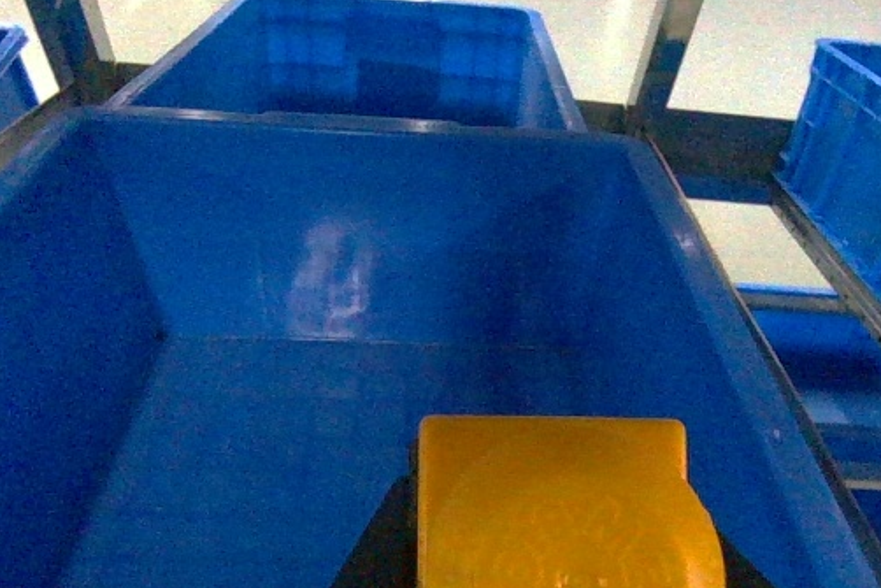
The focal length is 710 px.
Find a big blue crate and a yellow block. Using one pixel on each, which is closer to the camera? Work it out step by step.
Big blue crate: pixel (281, 50), depth ≈ 80.7 cm
Yellow block: pixel (571, 567), depth ≈ 6.4 cm
Compare the depths: 6.4 < 80.7
Closer: yellow block
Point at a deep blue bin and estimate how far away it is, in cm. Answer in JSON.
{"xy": [172, 353], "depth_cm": 50.9}
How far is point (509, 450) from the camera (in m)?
0.074
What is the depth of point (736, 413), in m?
0.274
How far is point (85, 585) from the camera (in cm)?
37.1
